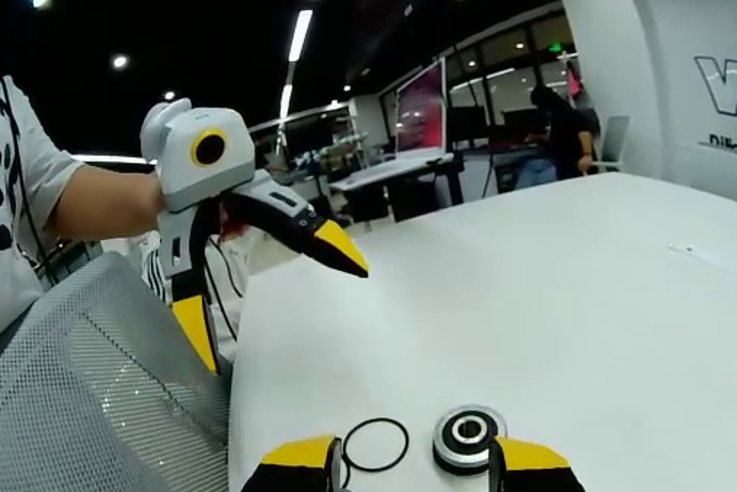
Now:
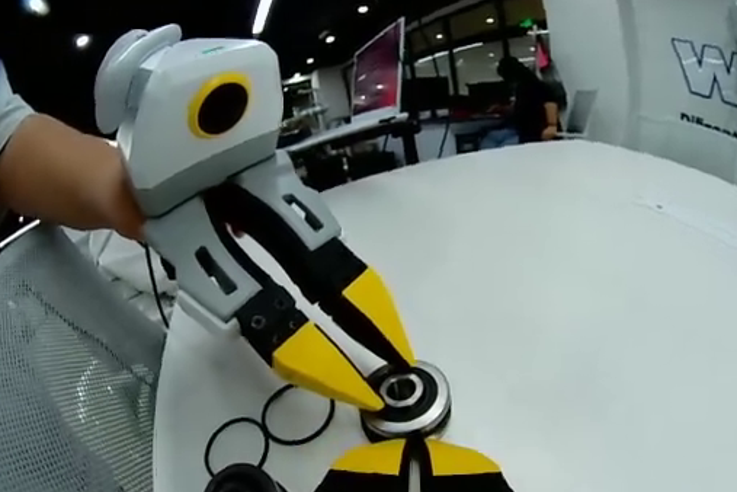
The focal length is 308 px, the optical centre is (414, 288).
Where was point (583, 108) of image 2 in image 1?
[617, 135]
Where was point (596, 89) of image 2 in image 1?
[628, 114]
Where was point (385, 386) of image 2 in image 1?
[457, 426]
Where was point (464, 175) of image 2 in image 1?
[505, 216]
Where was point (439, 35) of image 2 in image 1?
[472, 62]
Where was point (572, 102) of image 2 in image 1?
[605, 129]
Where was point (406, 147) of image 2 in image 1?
[451, 186]
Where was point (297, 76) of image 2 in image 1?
[334, 103]
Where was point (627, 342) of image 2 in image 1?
[650, 386]
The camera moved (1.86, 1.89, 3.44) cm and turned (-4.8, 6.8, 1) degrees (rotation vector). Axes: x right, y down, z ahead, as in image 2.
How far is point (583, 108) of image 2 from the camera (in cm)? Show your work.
In image 1: (617, 135)
Lens distortion: too large to triangulate
Depth ≈ 145.7 cm
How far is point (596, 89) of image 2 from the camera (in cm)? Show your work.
In image 1: (628, 114)
Lens distortion: too large to triangulate
Depth ≈ 139.1 cm
